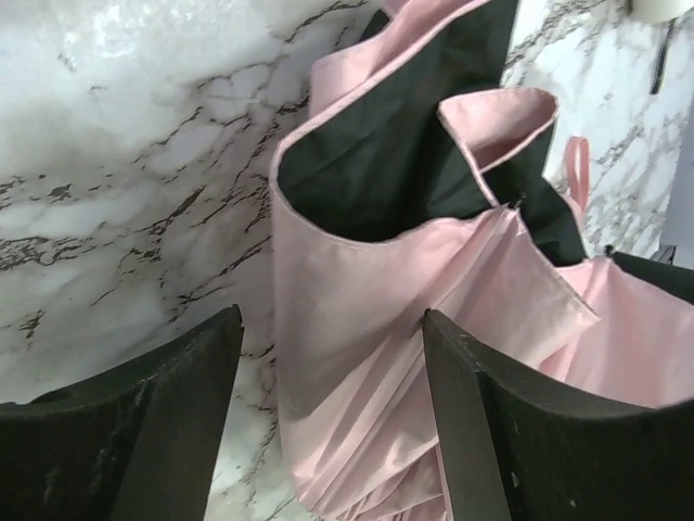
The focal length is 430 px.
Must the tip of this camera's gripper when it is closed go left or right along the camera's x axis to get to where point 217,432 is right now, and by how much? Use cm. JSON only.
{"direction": "left", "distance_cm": 3.1}

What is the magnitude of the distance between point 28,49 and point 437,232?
0.114 m

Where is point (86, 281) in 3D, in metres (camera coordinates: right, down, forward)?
(-0.073, 0.004, 0.116)

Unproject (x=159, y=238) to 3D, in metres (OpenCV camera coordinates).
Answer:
(-0.057, -0.008, 0.127)

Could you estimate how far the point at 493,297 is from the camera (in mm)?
146

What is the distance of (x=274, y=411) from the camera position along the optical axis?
18.0cm

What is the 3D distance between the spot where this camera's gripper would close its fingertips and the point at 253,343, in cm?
3.5

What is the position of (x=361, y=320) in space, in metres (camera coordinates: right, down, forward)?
(0.004, 0.017, 0.133)

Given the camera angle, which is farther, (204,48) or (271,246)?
(271,246)

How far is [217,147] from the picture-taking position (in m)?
0.130

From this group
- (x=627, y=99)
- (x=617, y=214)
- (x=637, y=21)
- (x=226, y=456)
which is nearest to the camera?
(x=226, y=456)

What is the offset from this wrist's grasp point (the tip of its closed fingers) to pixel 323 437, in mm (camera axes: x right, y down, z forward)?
(-3, 45, 7)

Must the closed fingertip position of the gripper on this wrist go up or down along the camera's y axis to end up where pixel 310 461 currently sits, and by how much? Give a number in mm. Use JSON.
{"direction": "down", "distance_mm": 55}

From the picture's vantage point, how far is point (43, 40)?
9.6cm

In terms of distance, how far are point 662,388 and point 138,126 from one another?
0.229 meters

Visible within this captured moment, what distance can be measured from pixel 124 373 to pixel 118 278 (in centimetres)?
4.4

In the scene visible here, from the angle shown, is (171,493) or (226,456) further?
(226,456)

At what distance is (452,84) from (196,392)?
0.398 ft

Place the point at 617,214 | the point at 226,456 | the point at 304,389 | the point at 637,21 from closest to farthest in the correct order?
the point at 304,389 → the point at 226,456 → the point at 637,21 → the point at 617,214

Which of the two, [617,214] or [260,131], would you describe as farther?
[617,214]

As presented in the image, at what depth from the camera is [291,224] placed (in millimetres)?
109

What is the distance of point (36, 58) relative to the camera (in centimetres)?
9.6

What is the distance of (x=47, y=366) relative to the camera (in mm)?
116

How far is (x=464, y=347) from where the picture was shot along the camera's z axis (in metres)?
0.103

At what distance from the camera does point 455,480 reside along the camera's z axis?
4.09 inches

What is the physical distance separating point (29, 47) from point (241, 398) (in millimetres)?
127

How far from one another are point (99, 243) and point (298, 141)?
2.43 inches
